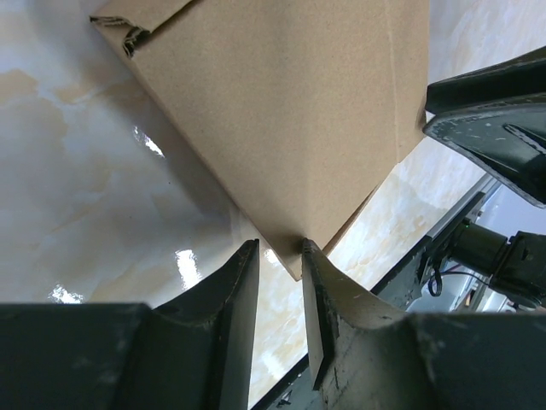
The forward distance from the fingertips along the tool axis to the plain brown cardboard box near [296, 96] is 1.4 cm.
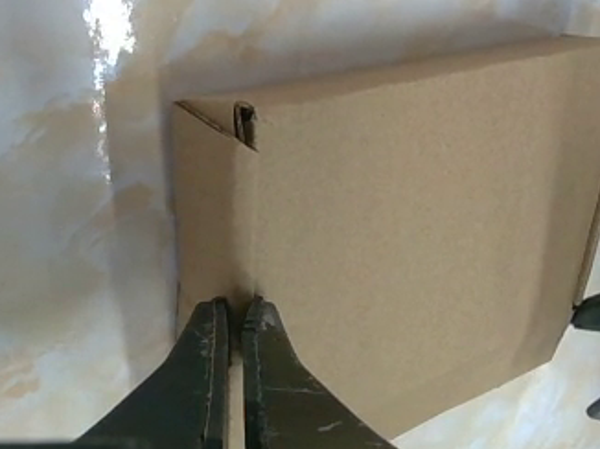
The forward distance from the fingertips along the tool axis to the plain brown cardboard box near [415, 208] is 2.6 cm.
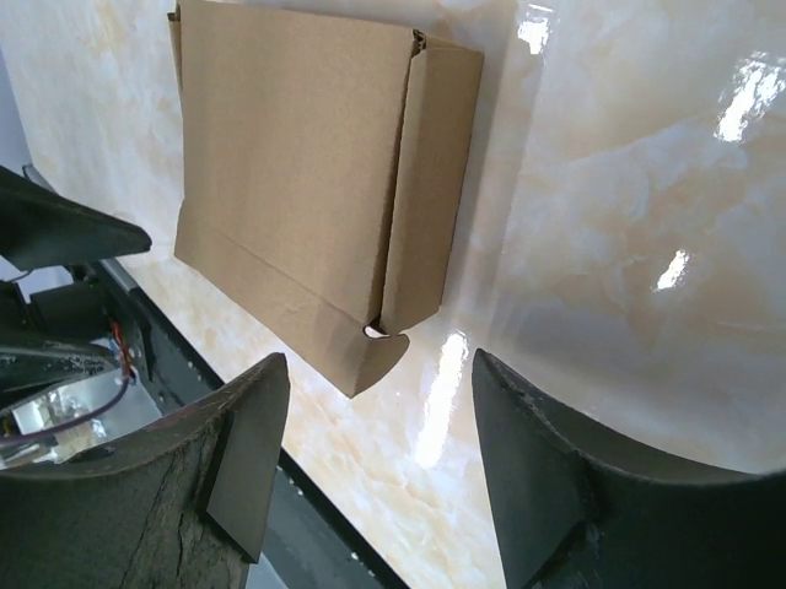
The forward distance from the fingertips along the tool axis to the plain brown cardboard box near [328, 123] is 4.8 cm.
